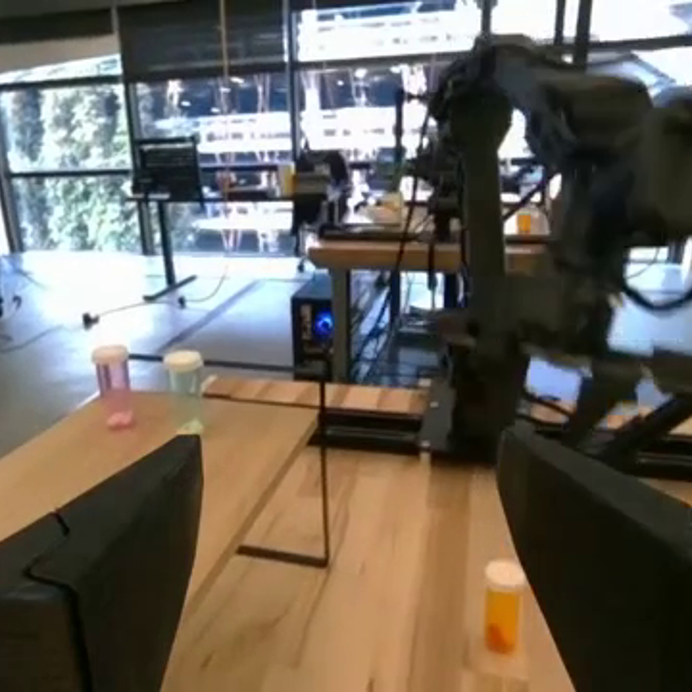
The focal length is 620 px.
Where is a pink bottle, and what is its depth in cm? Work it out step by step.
Position in the image: (123, 421)
Endpoints: (109, 346), (117, 428)
Span in the image = √((117 - 109)² + (428 - 346)²) = 82 px
Real span ≈ 6.6 cm
Depth = focal length × real span / span in the image = 620 × 6.6 / 82 = 49.9 cm
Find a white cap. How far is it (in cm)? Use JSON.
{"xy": [500, 568], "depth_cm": 44.2}
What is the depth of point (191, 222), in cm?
489.3
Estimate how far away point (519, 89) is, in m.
0.499
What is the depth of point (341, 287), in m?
2.099
